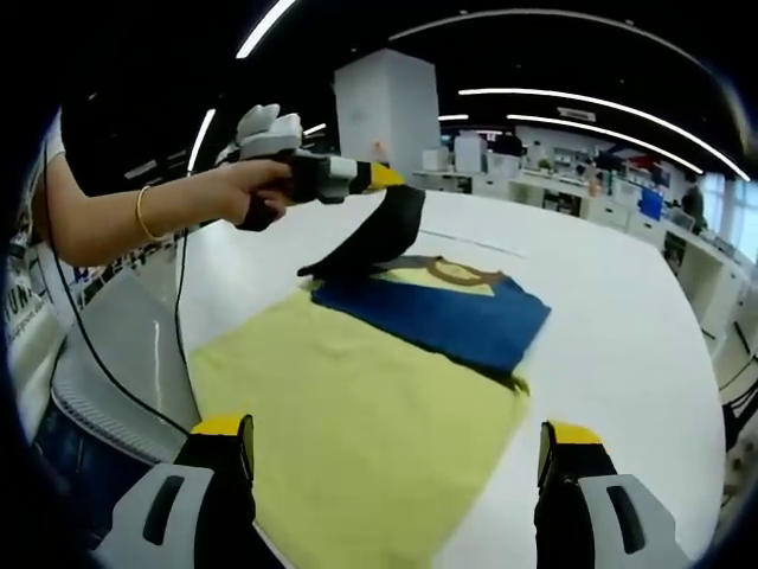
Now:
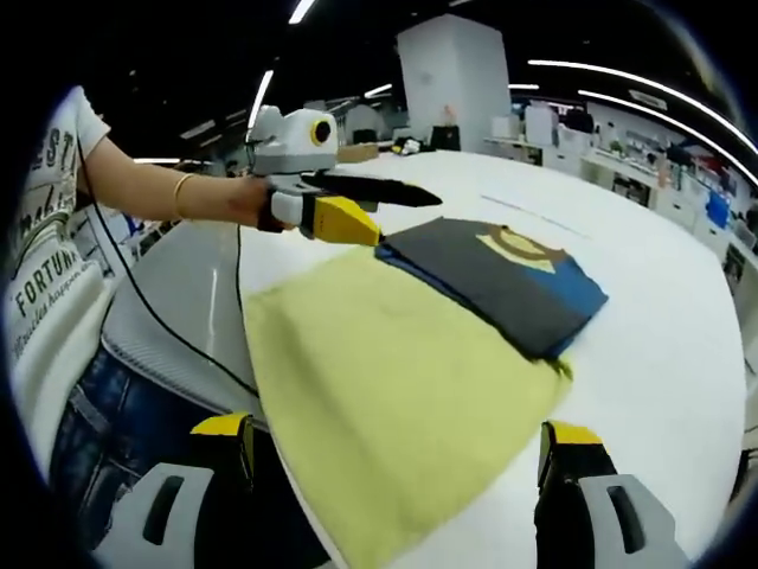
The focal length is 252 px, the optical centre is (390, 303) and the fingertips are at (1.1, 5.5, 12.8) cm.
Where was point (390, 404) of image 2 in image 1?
[350, 446]
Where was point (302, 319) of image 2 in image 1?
[247, 370]
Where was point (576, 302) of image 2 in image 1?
[520, 319]
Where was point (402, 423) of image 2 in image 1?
[366, 463]
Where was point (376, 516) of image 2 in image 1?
[361, 558]
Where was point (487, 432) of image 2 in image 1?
[454, 458]
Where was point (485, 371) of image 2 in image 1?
[440, 400]
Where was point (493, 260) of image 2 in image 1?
[431, 291]
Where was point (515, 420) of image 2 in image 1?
[482, 441]
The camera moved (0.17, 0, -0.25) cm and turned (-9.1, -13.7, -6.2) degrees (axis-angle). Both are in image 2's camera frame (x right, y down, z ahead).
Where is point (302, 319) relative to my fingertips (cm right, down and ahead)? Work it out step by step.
Match in image 1: (247, 370)
Lens distortion: too large to triangulate
Depth by eye ≈ 29.4 cm
Right of the camera ≈ -10.8 cm
Down from the camera ≈ 2.0 cm
From the fingertips = (right, down, depth) − fingertips = (-10.8, 2.0, 29.4) − (1.1, 5.5, 12.8) = (-11.9, -3.5, 16.6) cm
Between the fingers? no
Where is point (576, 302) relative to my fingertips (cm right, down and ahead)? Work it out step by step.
Match in image 1: (520, 319)
Lens distortion: too large to triangulate
Depth by eye ≈ 24.3 cm
Right of the camera ≈ 22.2 cm
Down from the camera ≈ -0.1 cm
From the fingertips = (right, down, depth) − fingertips = (22.2, -0.1, 24.3) − (1.1, 5.5, 12.8) = (21.1, -5.6, 11.5) cm
Between the fingers? no
